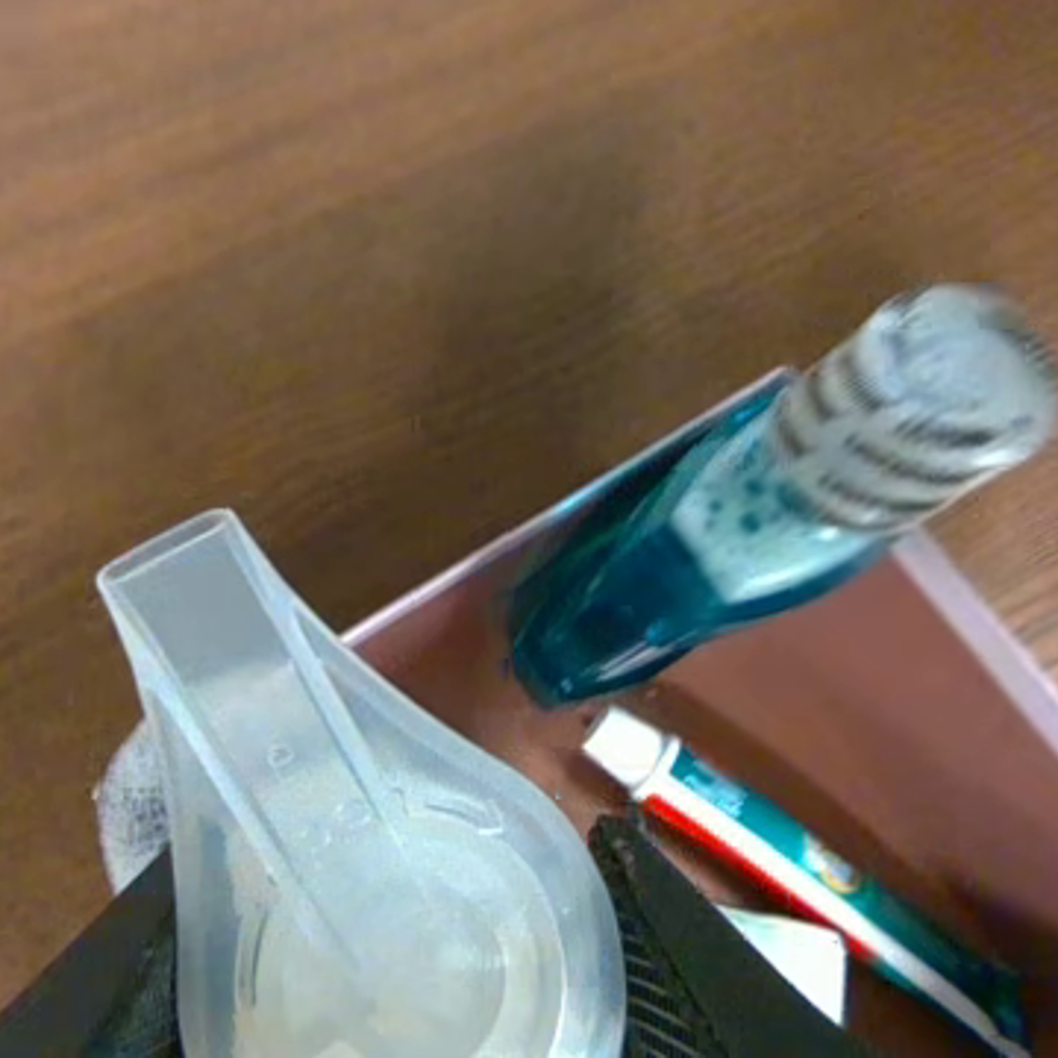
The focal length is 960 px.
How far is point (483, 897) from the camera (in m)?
0.07
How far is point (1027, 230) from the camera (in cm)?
38.6
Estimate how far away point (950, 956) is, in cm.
27.4
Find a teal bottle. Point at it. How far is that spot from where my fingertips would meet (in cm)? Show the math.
Where the fingertips would meet: pixel (407, 869), depth ≈ 9.5 cm
Teal bottle: pixel (862, 442), depth ≈ 14.8 cm
Ahead = object depth − fingertip depth = 14.8 − 9.5 = 5.3 cm
Right of the fingertips ≈ 7.0 cm
Down from the fingertips ≈ -4.8 cm
Straight-line distance = √(ahead² + right² + down²) = √(5.3² + 7.0² + (-4.8)²) = 10.0 cm
